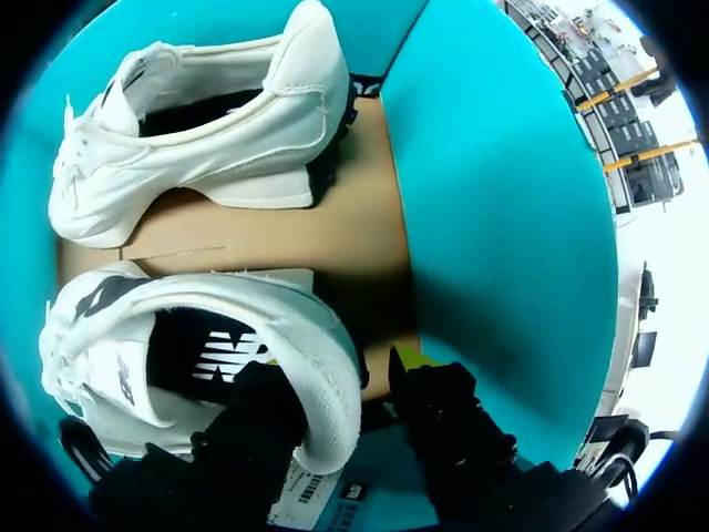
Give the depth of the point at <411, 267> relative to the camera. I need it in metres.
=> Around 0.179 metres.
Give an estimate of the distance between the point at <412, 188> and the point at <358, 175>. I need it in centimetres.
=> 4.4 centimetres or so.
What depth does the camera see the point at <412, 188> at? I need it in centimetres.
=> It's about 16.1 centimetres away.
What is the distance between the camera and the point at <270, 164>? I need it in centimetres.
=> Its depth is about 11.2 centimetres.
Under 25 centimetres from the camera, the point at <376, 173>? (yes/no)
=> yes
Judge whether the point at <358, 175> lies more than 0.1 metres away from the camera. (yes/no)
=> yes
